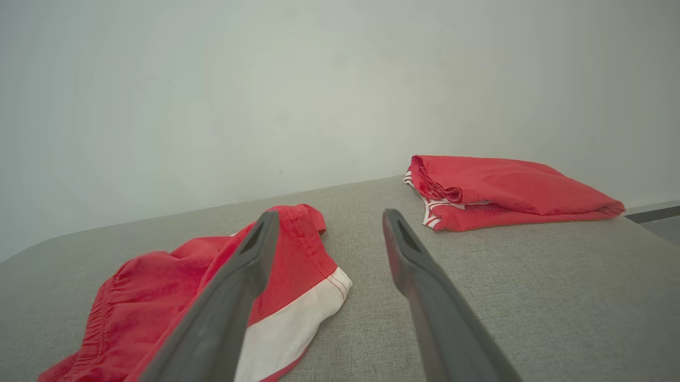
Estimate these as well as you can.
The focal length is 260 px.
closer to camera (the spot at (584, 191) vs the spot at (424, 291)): spot at (424, 291)
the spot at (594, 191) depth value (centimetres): 30.4
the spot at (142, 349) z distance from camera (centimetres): 19.5
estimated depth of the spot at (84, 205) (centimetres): 69.0
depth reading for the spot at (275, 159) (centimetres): 63.7
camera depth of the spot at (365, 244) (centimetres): 30.0
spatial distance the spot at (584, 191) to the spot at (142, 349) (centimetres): 48.4
